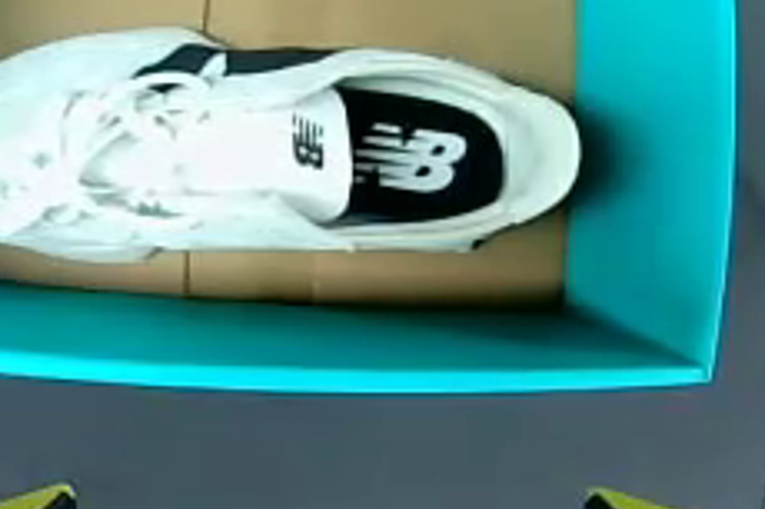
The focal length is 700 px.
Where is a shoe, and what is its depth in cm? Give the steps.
Position in the image: (118, 144)
Opposite edges: (249, 51), (249, 247)
Size in the image = 247 - 51 = 196 px
Real size ≈ 8.0 cm
Distance = focal length · real size / size in the image = 700 · 8.0 / 196 = 28.6 cm
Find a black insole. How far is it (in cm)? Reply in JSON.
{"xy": [427, 161], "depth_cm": 31.9}
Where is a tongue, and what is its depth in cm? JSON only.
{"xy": [241, 151], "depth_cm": 26.5}
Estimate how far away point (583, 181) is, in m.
0.369
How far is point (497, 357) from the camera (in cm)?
26.8
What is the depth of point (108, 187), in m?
0.269
